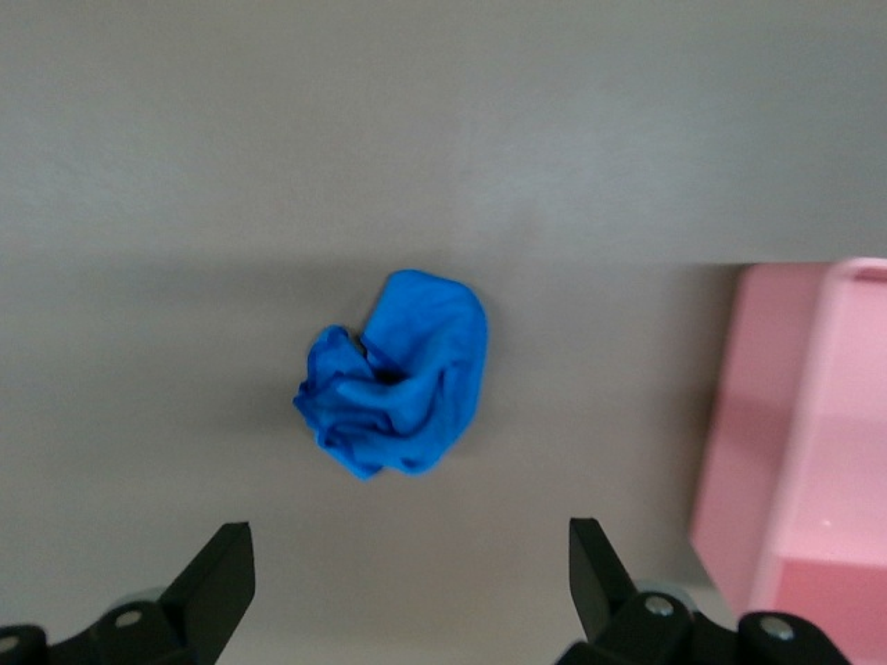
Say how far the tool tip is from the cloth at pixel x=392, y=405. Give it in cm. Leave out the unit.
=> 16.4
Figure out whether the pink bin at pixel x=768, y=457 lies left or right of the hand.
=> right
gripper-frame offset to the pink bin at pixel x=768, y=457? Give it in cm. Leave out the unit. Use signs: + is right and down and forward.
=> 20.3, 3.1, 14.7
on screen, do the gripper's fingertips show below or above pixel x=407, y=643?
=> above
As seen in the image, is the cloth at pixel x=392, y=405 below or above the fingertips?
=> above
